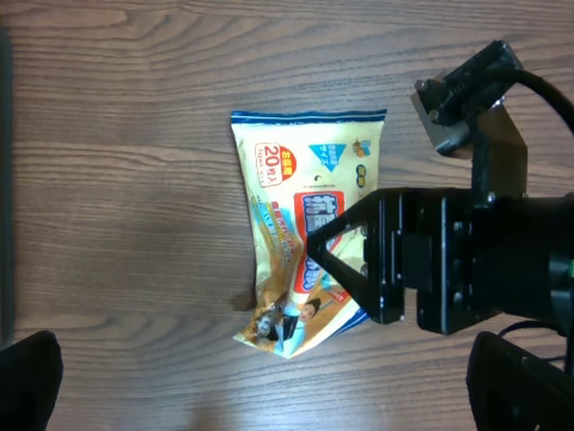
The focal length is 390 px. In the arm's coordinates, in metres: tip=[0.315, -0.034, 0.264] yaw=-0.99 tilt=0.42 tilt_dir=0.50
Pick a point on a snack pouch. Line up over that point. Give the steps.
Snack pouch: pixel (307, 151)
Spot straight below the gripper: (245, 242)
Offset right in the image ≈ 0.052 m
Offset up in the image ≈ 0.081 m
Image right, in the arm's axes = (cos(yaw), sin(yaw)) = (cos(-0.99), sin(-0.99)) = (0.549, -0.836)
Image up, in the arm's axes = (-sin(yaw), cos(yaw)) = (0.836, 0.549)
Move = offset right × image right + offset up × image up = 0.052 × (0.549, -0.836) + 0.081 × (0.836, 0.549) = (0.096, 0.001) m
Target = tip + move = (0.315, -0.034) + (0.096, 0.001) = (0.411, -0.033) m
Length of the move = √(0.096² + 0.001²) = 0.096 m
Lined up before moving (within 0.02 m)? 0.096 ≥ 0.02, so no
